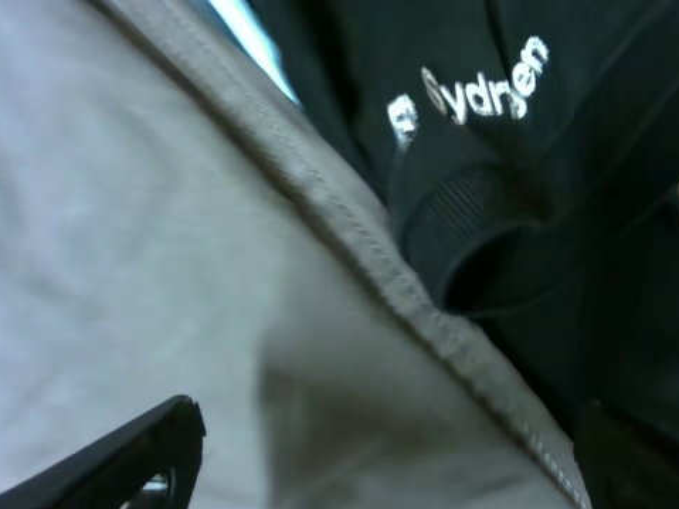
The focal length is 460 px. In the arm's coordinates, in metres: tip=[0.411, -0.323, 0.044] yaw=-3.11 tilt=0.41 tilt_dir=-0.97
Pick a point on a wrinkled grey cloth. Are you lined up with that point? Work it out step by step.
Wrinkled grey cloth: at (170, 263)
Spot straight below the gripper: (407, 384)
Gap right in the picture ≈ -0.065 m
Gap up in the picture ≈ 0.029 m
Picture right, in the arm's axes = (cos(yaw), sin(yaw)) = (cos(-3.11), sin(-3.11)) = (-1.000, -0.032)
Picture up, in the arm's axes = (-sin(yaw), cos(yaw)) = (0.032, -1.000)
Move = gap right × picture right + gap up × picture up = -0.065 × (-1.000, -0.032) + 0.029 × (0.032, -1.000) = (0.066, -0.027) m
New position = tip + move = (0.411, -0.323) + (0.066, -0.027) = (0.477, -0.350) m
Distance to move = √(0.066² + (-0.027)²) = 0.071 m
Lined up (within 0.02 m)? 0.071 ≥ 0.02, so no
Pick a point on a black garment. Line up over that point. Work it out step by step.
Black garment: at (552, 247)
Spot straight below the gripper: (407, 384)
Gap right in the picture ≈ 0.034 m
Gap up in the picture ≈ 0.035 m
Picture right, in the arm's axes = (cos(yaw), sin(yaw)) = (cos(-3.11), sin(-3.11)) = (-1.000, -0.032)
Picture up, in the arm's axes = (-sin(yaw), cos(yaw)) = (0.032, -1.000)
Move = gap right × picture right + gap up × picture up = 0.034 × (-1.000, -0.032) + 0.035 × (0.032, -1.000) = (-0.033, -0.036) m
New position = tip + move = (0.411, -0.323) + (-0.033, -0.036) = (0.378, -0.359) m
Distance to move = √((-0.033)² + (-0.036)²) = 0.049 m
Lined up before moving (within 0.02 m)? 0.049 ≥ 0.02, so no
